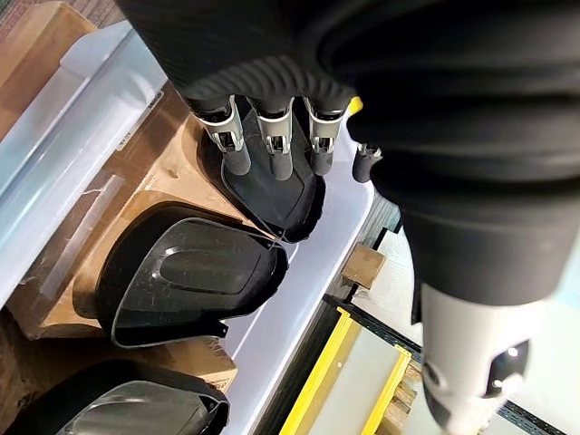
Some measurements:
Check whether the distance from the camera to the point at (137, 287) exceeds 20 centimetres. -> yep
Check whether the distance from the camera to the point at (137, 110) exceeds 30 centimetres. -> nope
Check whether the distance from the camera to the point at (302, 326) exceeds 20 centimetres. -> yep
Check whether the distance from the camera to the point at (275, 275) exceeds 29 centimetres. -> yep
